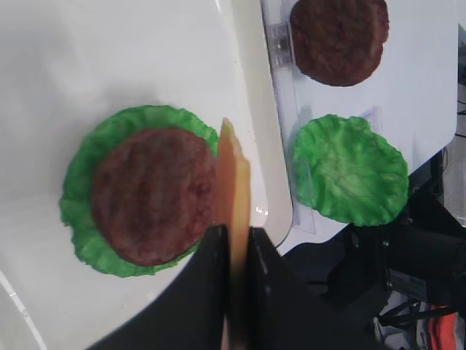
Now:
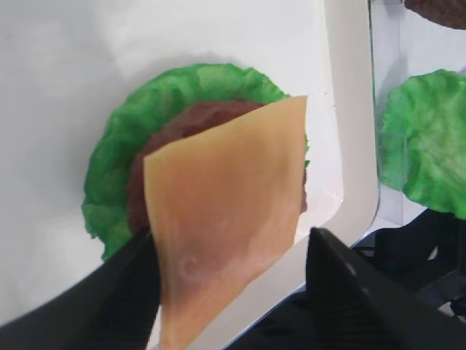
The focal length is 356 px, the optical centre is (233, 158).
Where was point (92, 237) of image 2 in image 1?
[65, 225]
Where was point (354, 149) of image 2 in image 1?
[272, 173]
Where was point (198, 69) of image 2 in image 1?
[145, 109]
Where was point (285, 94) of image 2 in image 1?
[208, 126]
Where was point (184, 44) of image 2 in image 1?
[136, 93]
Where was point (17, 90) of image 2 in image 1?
[18, 121]
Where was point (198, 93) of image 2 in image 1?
[145, 124]
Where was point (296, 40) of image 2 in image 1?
[219, 92]
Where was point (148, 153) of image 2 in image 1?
[107, 162]
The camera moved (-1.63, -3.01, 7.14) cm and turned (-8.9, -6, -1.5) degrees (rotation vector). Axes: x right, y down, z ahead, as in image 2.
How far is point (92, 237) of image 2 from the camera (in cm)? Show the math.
Match in image 1: (65, 225)
Lens distortion: small
Without the rotation = (65, 225) rotated by (8.9, 6, 1.5) degrees = (110, 164)
Parallax in y = 164 − 237 = -73 px
Pixels from centre = 164 − 158 = 6 px
Depth = (focal length × move down − pixels from centre × move ahead) ÷ parallax = (356 × (-3.01) − 6 × 7.14) ÷ (-73) = (-1071.56 − 42.84) ÷ (-73) = -1114.4 ÷ (-73) = 15.3 cm
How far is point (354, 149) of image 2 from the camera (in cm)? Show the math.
Match in image 1: (272, 173)
Lens distortion: small
Without the rotation = (272, 173) rotated by (8.9, 6, 1.5) degrees = (311, 119)
Parallax in x = 311 − 354 = -43 px
Pixels from centre = 311 − 233 = 78 px
Depth = (focal length × move right − pixels from centre × move ahead) ÷ parallax = (356 × (-1.63) − 78 × 7.14) ÷ (-43) = (-580.28 − 556.92) ÷ (-43) = -1137.2 ÷ (-43) = 26.4 cm
